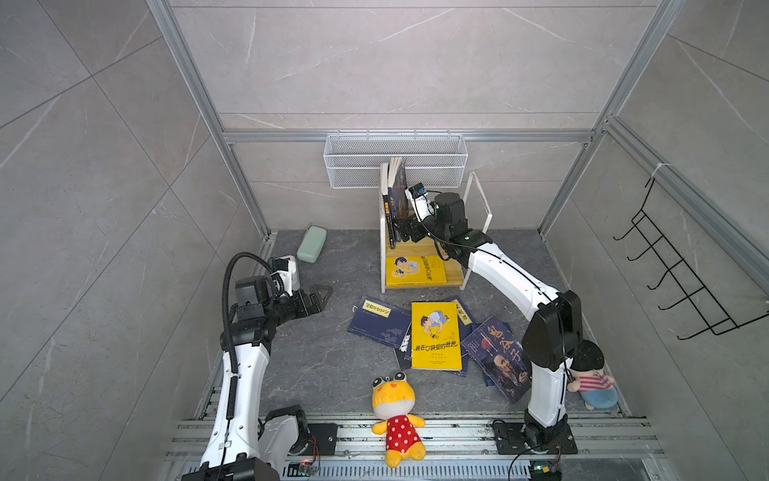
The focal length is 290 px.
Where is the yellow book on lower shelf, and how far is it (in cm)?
(416, 270), 104.6 cm
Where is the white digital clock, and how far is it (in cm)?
(286, 271), 68.8 cm
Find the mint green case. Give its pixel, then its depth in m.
(310, 248), 1.131 m
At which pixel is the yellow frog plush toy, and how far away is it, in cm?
(394, 398), 74.3 cm
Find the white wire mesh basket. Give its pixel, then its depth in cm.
(351, 165), 90.4 cm
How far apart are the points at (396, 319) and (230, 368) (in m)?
0.560
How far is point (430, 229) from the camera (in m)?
0.738
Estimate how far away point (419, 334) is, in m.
0.900
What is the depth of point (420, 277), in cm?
102.5
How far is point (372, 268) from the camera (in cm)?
110.9
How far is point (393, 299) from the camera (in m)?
1.022
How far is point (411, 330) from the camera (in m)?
0.913
